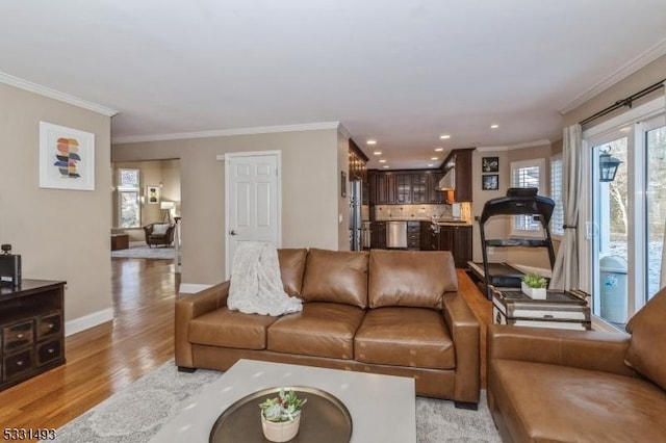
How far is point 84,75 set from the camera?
2.98m

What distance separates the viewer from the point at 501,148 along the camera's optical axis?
265 inches

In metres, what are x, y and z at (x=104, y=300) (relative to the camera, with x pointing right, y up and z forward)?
(-2.71, -0.93, 3.99)

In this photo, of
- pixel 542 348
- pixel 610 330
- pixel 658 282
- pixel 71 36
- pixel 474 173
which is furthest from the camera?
pixel 474 173

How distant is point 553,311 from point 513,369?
91cm

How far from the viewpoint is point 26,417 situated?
208 centimetres

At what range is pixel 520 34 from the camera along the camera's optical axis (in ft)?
7.74

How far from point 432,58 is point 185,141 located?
4.06 m

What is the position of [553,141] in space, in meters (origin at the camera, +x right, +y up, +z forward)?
(3.88, 1.40, 5.93)

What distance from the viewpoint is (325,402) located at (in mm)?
1507

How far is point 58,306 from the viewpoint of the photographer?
9.35 ft

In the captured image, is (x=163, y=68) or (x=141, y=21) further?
(x=163, y=68)

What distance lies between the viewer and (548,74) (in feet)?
10.1

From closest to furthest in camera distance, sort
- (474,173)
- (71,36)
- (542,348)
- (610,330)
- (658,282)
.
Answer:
1. (542,348)
2. (71,36)
3. (658,282)
4. (610,330)
5. (474,173)

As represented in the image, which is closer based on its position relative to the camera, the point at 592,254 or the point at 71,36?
the point at 71,36

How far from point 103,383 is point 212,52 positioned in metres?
2.64

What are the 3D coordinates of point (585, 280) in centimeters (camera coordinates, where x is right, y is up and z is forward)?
(285, -66, 379)

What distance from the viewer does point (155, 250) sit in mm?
10539

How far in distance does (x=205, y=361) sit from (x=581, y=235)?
13.3 feet

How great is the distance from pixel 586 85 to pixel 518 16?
186cm

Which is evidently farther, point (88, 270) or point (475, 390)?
point (88, 270)

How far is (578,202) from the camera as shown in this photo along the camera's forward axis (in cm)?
378

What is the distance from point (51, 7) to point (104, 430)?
8.22 feet
